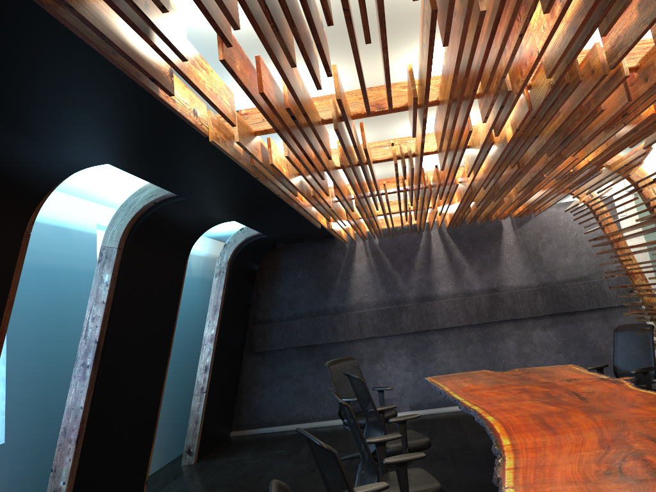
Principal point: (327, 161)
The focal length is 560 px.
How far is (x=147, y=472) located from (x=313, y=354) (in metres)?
3.71

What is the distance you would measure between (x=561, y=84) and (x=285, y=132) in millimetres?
1705

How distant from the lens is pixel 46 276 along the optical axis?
19.9 feet

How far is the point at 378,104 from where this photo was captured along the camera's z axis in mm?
3844

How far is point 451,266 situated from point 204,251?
15.7 ft

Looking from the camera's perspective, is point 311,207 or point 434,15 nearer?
point 434,15

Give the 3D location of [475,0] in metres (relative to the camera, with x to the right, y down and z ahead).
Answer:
(0.62, -0.68, 2.36)

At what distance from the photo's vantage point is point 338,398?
398cm

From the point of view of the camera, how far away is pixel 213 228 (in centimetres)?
1040

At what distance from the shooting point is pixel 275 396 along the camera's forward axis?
31.2 ft

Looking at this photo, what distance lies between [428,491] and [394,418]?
1271mm

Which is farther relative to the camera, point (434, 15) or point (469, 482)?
point (469, 482)

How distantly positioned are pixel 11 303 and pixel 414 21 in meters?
3.40

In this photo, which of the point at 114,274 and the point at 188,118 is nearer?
the point at 188,118

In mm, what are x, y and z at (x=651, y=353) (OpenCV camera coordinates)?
(3495, 2072, 6076)

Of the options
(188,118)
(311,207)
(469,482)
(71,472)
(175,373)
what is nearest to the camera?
(188,118)

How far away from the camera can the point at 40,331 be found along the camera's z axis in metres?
5.83

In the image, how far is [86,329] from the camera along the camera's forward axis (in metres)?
5.16

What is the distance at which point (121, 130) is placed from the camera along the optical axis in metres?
3.41

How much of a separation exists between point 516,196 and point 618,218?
10.7 ft

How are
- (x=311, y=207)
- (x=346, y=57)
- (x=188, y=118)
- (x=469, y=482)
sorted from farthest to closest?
1. (x=311, y=207)
2. (x=469, y=482)
3. (x=346, y=57)
4. (x=188, y=118)

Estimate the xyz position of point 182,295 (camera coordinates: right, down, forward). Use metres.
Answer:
(-2.50, 2.30, 9.66)

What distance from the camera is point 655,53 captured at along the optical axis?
3.44 metres
